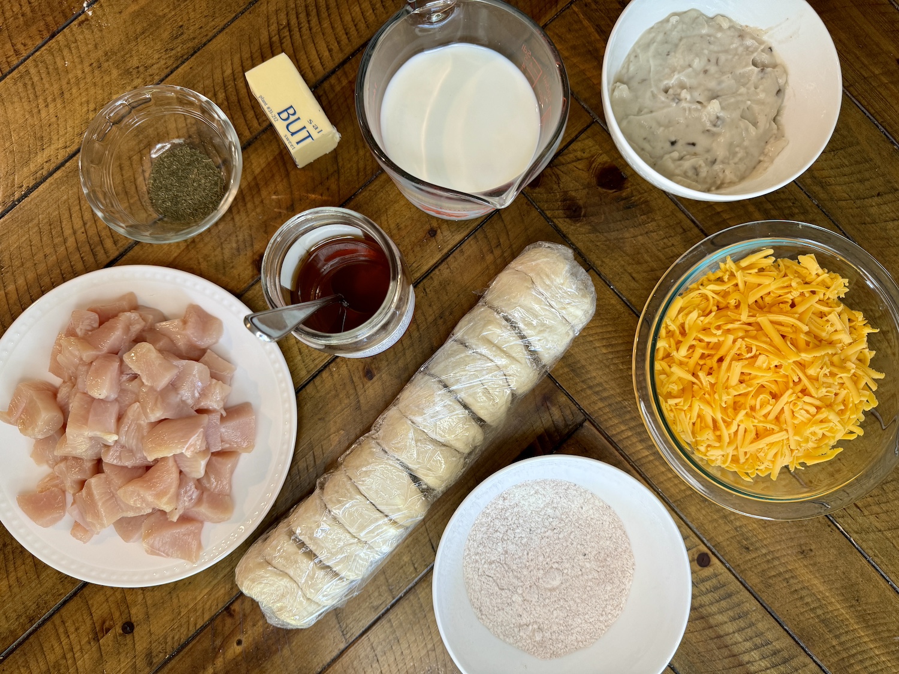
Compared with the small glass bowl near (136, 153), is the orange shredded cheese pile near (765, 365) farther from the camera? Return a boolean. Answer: False
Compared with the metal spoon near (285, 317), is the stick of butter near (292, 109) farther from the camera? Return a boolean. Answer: True
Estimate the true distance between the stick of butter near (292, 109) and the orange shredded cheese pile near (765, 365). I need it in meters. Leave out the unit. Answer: 0.390
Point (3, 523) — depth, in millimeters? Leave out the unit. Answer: 615
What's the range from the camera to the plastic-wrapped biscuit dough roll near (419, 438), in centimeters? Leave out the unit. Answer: 58.3
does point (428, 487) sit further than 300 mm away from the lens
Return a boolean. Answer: True
